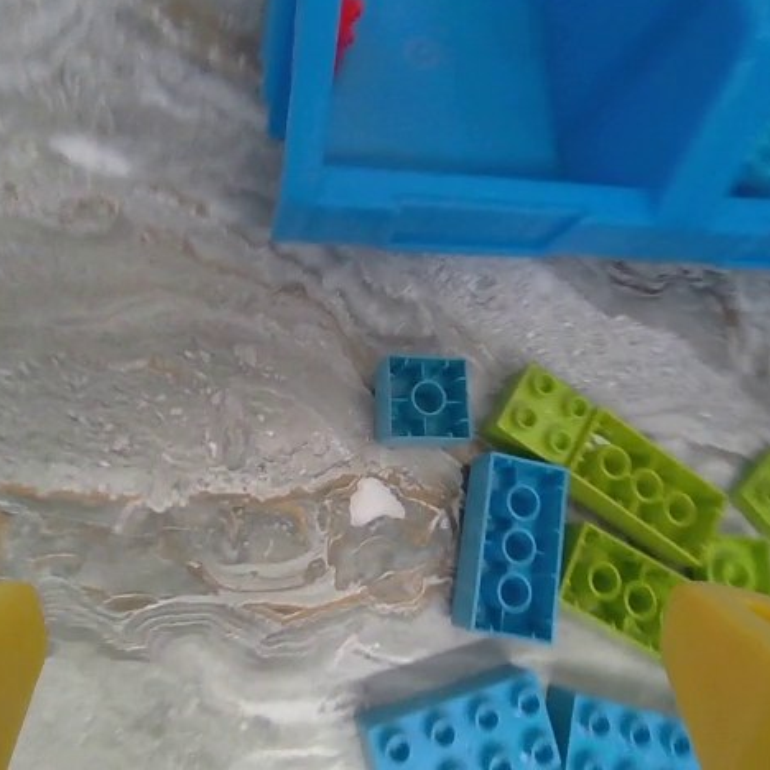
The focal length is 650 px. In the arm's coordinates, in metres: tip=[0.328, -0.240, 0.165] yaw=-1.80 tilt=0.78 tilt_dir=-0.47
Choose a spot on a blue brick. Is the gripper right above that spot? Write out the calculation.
Blue brick: pixel (512, 543)
Spot straight below the gripper: (257, 597)
Error right in the picture ≈ 0.091 m
Error up in the picture ≈ 0.018 m
Picture right, in the arm's axes = (cos(yaw), sin(yaw)) = (cos(-1.80), sin(-1.80)) = (-0.227, -0.974)
Picture up, in the arm's axes = (-sin(yaw), cos(yaw)) = (0.974, -0.227)
Move = error right · picture right + error up · picture up = 0.091 · (-0.227, -0.974) + 0.018 · (0.974, -0.227) = (-0.003, -0.093) m
Goal = tip + move = (0.328, -0.240) + (-0.003, -0.093) = (0.325, -0.333) m
Length of the move = √((-0.003)² + (-0.093)²) = 0.093 m
Lined up (within 0.02 m)? 0.093 ≥ 0.02, so no
